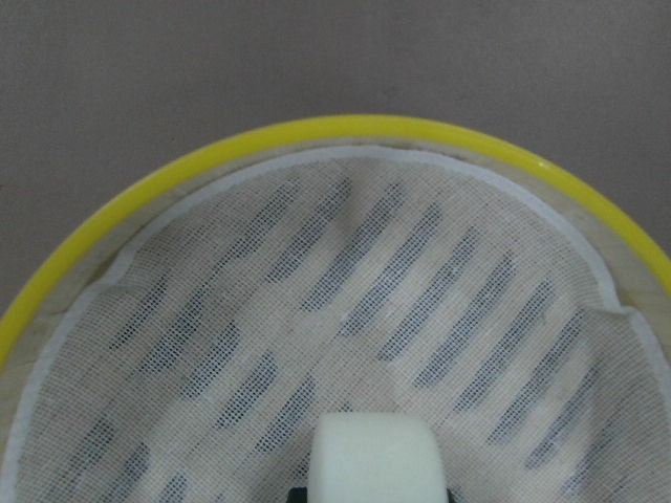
The depth of the point at 545,277 is 6.5 inches.
Of the two, the point at 542,324 and the point at 482,105, the one nearest the camera is the point at 542,324.
The distance separating the point at 545,277 and the point at 434,333 is roughly 1.7 inches.
From where the picture was taken, the point at 393,224 is about 6.5 inches away.
The estimated depth of the point at 434,333 from the camera is 6.6 inches.
By my estimate, the point at 318,395 is 6.5 inches from the camera.
Measured point to point, the point at 258,316 and the point at 318,395 are 1.3 inches apart.
The camera is separated from the point at 258,316 by 6.4 inches.
